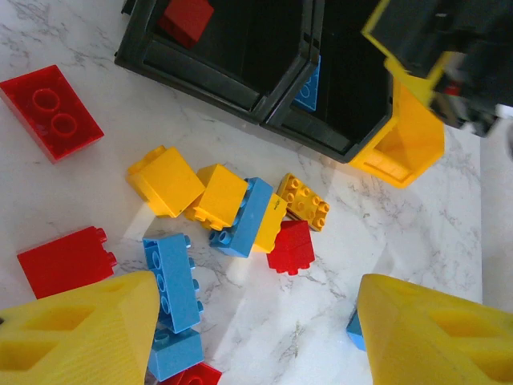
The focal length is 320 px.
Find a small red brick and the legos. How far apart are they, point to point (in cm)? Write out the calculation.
Small red brick: pixel (290, 247), depth ~ 27.2 cm
Legos: pixel (220, 197), depth ~ 23.4 cm
Gap in the image plane ~ 7.1 cm
Depth gap = 27.2 - 23.4 = 3.8 cm
Distance = sqrt(gap in the image plane**2 + depth gap**2) = sqrt(7.1**2 + 3.8**2) = 8.1 cm
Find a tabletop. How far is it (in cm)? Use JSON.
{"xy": [96, 48], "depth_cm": 22.0}
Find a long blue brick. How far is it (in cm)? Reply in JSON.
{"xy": [171, 277], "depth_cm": 20.6}
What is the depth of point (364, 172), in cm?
40.7
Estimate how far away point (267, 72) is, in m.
0.26
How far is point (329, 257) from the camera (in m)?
0.35
